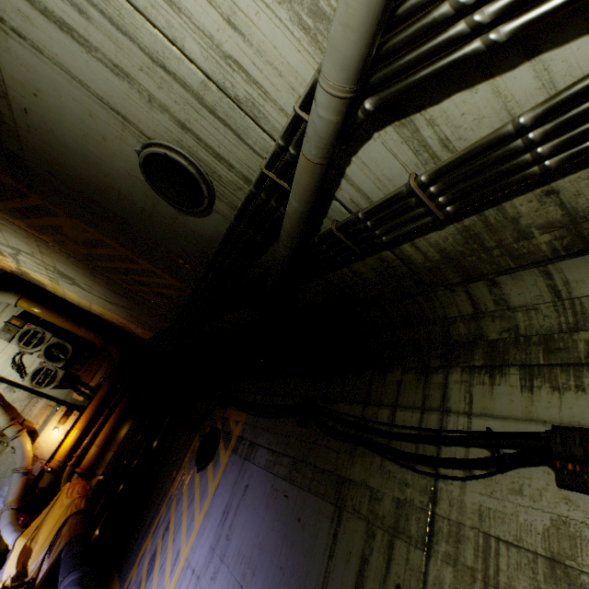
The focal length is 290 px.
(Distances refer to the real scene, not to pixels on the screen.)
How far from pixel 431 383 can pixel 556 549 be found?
4.72ft

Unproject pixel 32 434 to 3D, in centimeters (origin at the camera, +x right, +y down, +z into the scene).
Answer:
(-850, 456, 956)

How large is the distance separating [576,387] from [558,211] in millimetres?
1299

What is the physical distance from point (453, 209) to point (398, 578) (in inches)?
116

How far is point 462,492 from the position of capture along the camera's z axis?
2.36 metres

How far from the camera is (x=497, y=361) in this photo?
8.88 feet

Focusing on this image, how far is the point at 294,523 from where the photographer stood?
3455mm

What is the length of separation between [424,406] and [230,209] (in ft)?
9.60

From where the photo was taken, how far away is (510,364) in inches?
103

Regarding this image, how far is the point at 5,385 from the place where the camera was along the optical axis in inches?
372

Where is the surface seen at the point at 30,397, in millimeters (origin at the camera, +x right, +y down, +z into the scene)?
(-8701, 3386, 9719)

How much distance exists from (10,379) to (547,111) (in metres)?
14.0

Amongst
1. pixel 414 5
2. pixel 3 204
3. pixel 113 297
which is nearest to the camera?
pixel 414 5

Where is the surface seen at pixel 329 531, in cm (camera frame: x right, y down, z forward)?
(36, 246, 306)

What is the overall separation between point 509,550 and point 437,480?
61cm

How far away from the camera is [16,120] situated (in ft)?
10.8

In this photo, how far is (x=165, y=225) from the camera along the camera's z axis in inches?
159

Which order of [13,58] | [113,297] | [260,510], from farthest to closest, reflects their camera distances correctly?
[113,297], [260,510], [13,58]

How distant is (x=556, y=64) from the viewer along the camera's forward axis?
4.79ft

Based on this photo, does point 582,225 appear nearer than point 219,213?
Yes

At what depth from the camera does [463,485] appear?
93.7 inches

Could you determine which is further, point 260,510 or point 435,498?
point 260,510

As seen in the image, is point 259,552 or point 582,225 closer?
point 582,225
